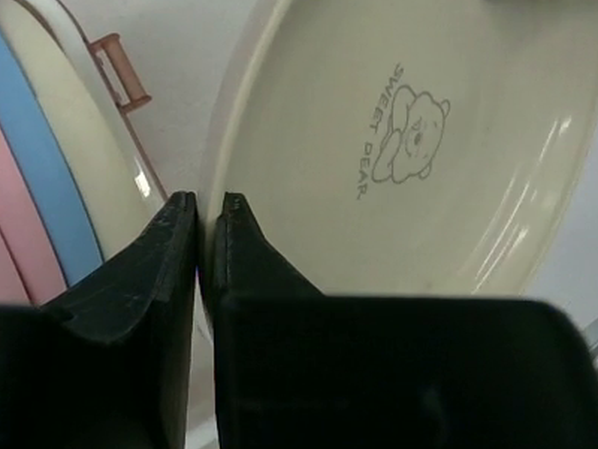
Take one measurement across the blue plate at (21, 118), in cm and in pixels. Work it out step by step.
Real span ≈ 2.1 cm
Edge pixels: (9, 146), (50, 127)
Span in the image = √((50 − 9)² + (146 − 127)²) = 45 px
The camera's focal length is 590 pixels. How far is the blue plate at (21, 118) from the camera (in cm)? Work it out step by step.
Depth = focal length × real span / span in the image = 590 × 2.1 / 45 = 27.5 cm
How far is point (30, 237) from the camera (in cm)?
28.3
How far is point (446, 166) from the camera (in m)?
0.216
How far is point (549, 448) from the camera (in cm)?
2.9
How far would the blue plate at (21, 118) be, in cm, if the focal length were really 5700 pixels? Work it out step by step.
Depth = focal length × real span / span in the image = 5700 × 2.1 / 45 = 266.0 cm
